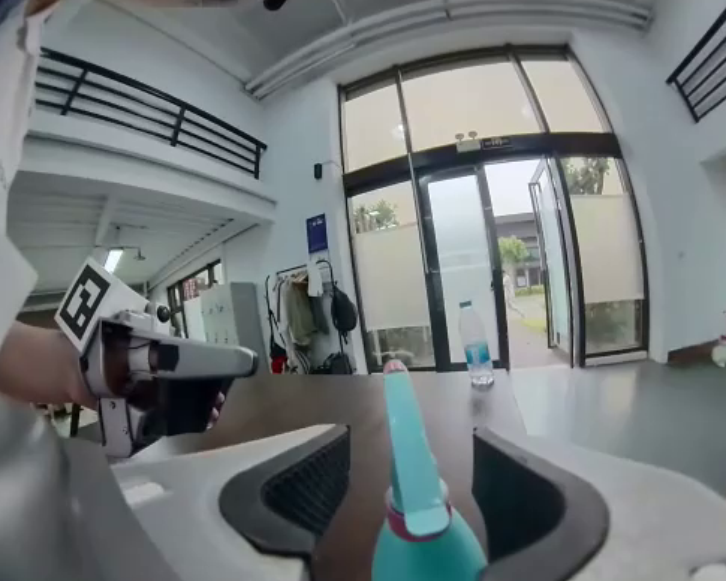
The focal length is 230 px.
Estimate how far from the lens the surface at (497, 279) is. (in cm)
Roughly 211.0 cm.
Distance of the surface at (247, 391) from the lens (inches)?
Roughly 30.1 in.
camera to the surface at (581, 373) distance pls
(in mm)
Roughly 1507 mm.
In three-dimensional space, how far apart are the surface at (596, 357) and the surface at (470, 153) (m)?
Roughly 2.652 m.
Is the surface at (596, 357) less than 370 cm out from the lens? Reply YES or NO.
YES.
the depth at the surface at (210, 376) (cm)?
Roughly 17.2 cm.
